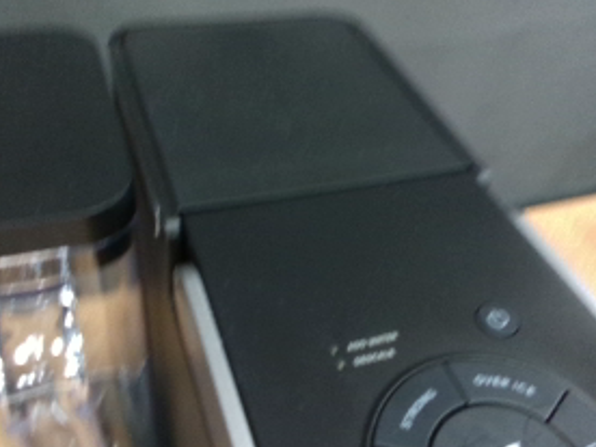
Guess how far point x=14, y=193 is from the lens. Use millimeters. 208
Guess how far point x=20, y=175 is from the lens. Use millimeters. 214
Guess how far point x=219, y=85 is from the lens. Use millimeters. 266
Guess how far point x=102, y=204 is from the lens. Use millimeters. 209
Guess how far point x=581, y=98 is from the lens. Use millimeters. 663
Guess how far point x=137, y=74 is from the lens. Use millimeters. 266
